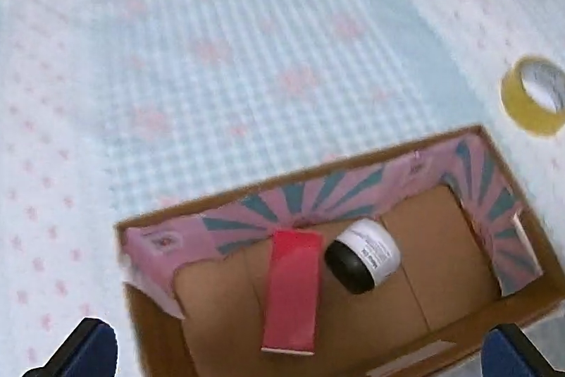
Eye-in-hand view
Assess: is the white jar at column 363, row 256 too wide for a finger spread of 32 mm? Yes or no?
Yes
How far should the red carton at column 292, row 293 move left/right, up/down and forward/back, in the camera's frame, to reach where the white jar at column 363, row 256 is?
Right 54 mm, up 28 mm, forward 1 mm
